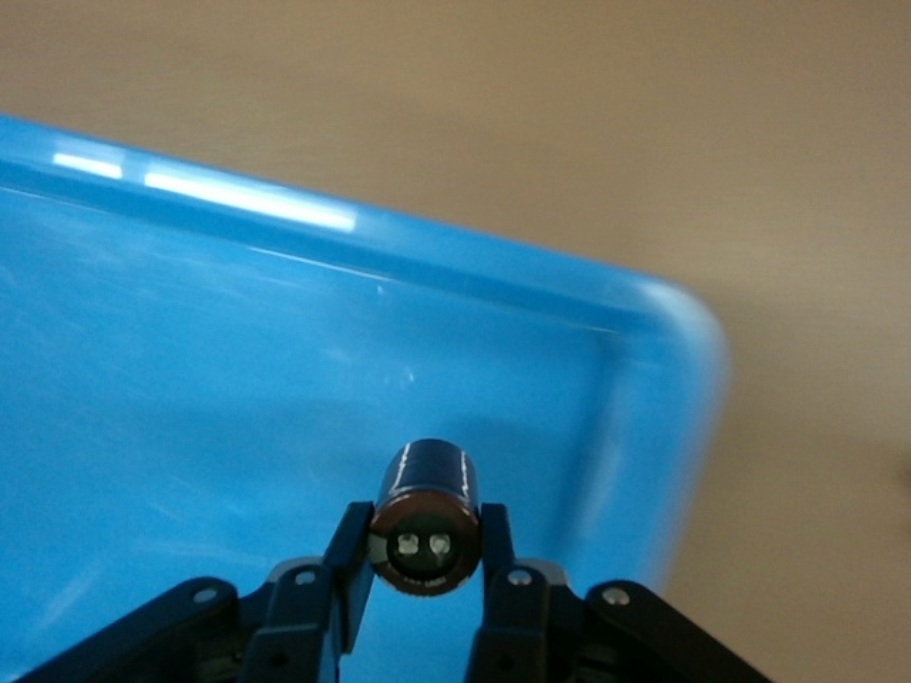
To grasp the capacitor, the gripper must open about three centimetres.
